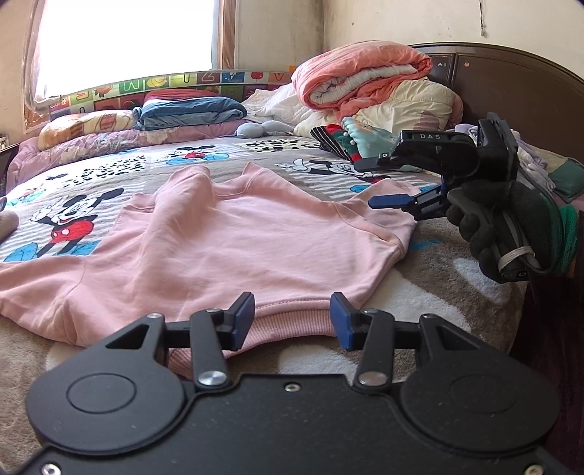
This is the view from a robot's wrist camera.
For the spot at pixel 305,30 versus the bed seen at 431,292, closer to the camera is the bed seen at 431,292.
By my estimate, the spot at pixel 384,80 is 0.912 m from the camera.
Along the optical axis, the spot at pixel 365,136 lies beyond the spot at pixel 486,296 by 0.414 m.
